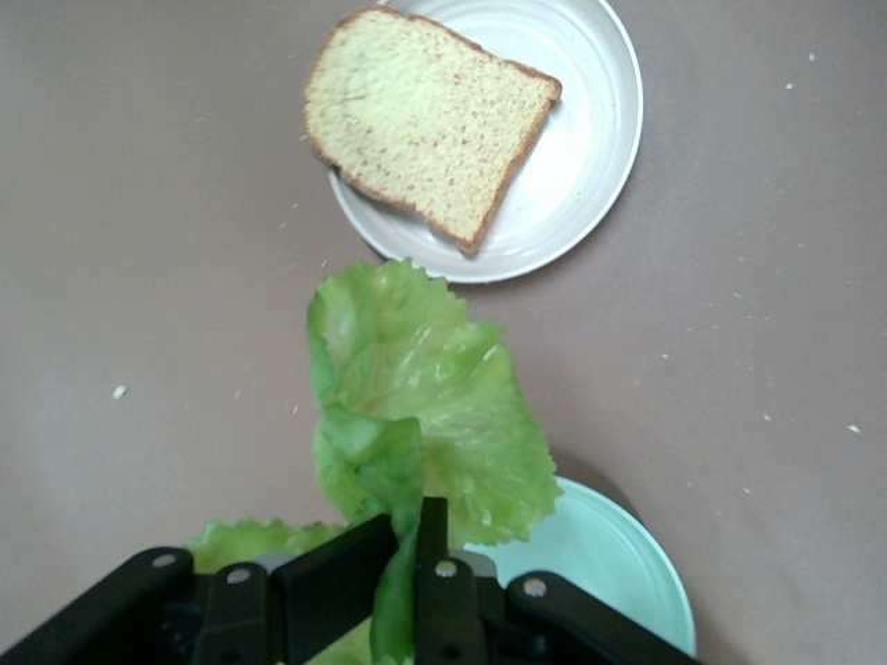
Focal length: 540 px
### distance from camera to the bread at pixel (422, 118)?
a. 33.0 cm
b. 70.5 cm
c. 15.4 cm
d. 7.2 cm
a

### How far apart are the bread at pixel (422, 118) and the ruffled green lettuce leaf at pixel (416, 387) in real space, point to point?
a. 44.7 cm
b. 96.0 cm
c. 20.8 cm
c

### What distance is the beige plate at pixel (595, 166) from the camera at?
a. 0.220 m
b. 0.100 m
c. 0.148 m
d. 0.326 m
d

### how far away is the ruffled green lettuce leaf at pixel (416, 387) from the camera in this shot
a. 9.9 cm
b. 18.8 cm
b

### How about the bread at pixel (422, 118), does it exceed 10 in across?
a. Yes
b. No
b

